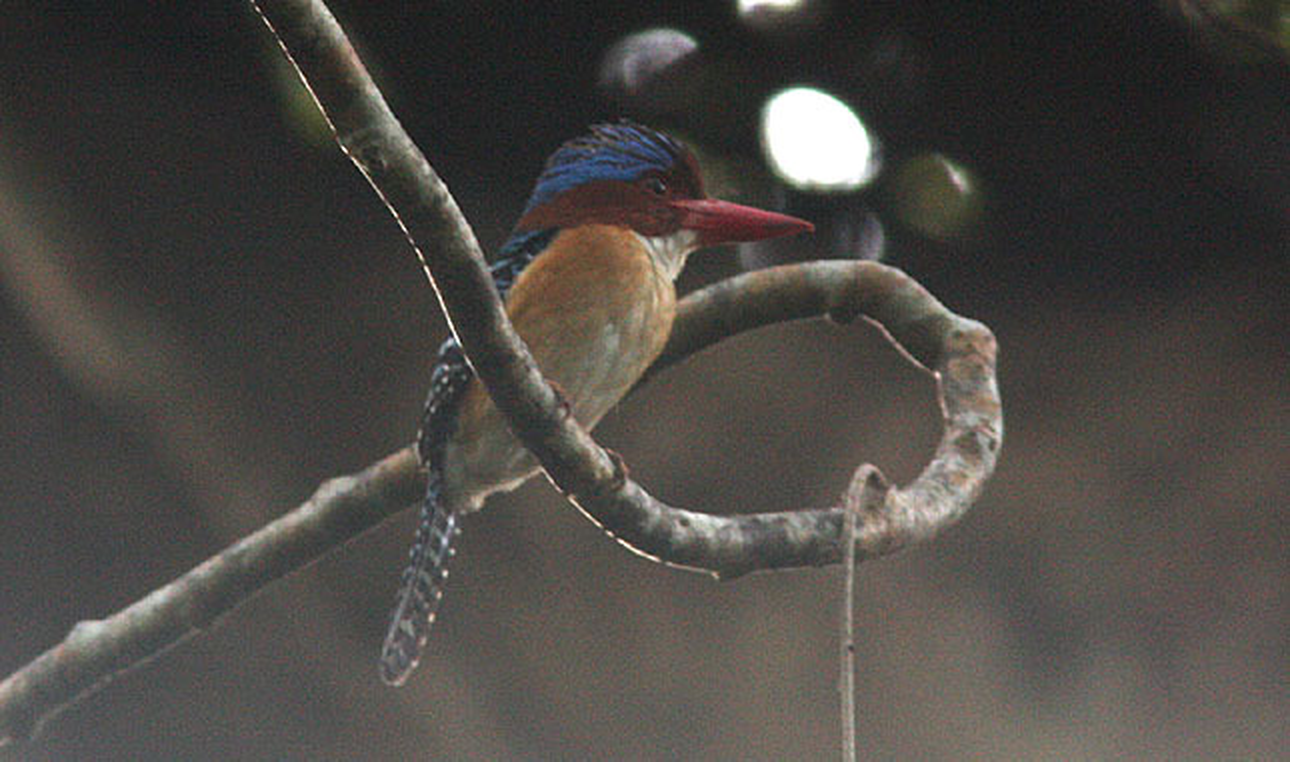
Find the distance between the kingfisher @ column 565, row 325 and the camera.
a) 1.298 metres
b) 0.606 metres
b
